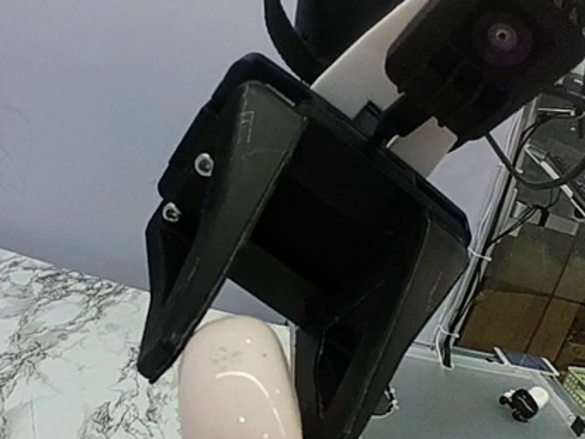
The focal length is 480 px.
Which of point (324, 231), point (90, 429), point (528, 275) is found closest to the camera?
point (324, 231)

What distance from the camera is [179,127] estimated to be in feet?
2.443

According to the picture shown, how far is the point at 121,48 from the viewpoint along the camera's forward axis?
2.329ft

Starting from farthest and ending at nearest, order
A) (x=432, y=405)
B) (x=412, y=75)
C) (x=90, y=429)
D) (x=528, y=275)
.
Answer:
(x=528, y=275), (x=432, y=405), (x=90, y=429), (x=412, y=75)

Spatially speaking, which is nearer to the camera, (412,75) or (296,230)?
(412,75)

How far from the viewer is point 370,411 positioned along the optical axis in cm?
10.4

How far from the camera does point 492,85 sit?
0.117 metres

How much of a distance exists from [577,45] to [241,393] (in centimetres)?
10.8

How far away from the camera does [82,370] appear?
50.4 cm

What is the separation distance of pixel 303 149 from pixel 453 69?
0.168 feet

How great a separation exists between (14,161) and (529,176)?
35.77 inches

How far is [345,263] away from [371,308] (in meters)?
0.024

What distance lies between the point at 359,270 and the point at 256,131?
0.066 metres

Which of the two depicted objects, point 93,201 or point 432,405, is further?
point 93,201

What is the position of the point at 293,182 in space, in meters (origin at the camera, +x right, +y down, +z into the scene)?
(0.000, -0.012, 0.157)

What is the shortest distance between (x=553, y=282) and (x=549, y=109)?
2.364 m

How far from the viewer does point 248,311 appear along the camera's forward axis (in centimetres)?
81.2

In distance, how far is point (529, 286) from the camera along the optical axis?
8.760ft

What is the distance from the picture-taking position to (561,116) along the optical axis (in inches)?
28.32

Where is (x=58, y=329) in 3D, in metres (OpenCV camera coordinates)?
(-0.309, 0.148, 0.565)

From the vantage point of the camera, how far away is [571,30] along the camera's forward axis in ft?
0.313

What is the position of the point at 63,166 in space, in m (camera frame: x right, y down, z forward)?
(-0.396, -0.093, 0.756)

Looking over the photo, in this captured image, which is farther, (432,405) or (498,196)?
(498,196)
